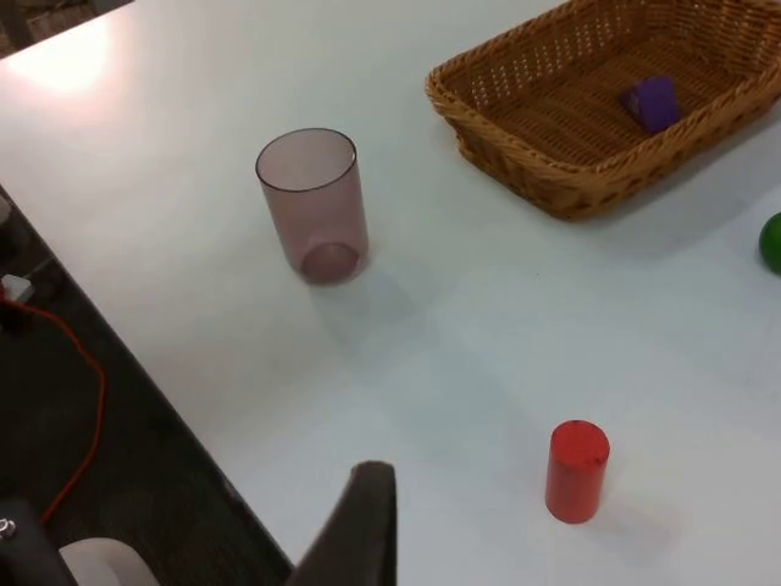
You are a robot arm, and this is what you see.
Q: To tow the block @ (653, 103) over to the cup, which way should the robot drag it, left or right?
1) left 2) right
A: 1
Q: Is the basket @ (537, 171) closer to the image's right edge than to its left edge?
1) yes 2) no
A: 1
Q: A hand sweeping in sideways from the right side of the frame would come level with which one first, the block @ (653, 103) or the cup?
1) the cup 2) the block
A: 2
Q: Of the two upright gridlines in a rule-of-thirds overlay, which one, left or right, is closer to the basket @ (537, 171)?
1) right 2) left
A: 1
